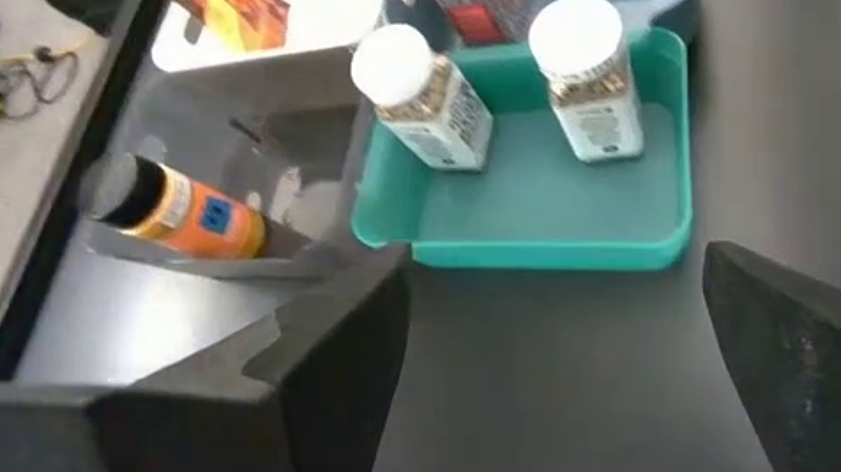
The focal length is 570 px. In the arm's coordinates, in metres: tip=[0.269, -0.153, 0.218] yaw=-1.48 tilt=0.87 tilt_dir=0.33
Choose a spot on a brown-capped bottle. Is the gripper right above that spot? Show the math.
Brown-capped bottle: at (170, 202)
Going straight down, the gripper lands at: (641, 393)
Error right in the picture ≈ -0.267 m
Error up in the picture ≈ 0.108 m
Picture right, in the arm's axes = (cos(yaw), sin(yaw)) = (cos(-1.48), sin(-1.48)) = (0.091, -0.996)
Picture up, in the arm's axes = (-sin(yaw), cos(yaw)) = (0.996, 0.091)
Move = error right × picture right + error up × picture up = -0.267 × (0.091, -0.996) + 0.108 × (0.996, 0.091) = (0.083, 0.276) m
Target = tip + move = (0.269, -0.153) + (0.083, 0.276) = (0.352, 0.123) m
Length of the move = √(0.083² + 0.276²) = 0.288 m
Lined up (within 0.02 m)? 0.288 ≥ 0.02, so no
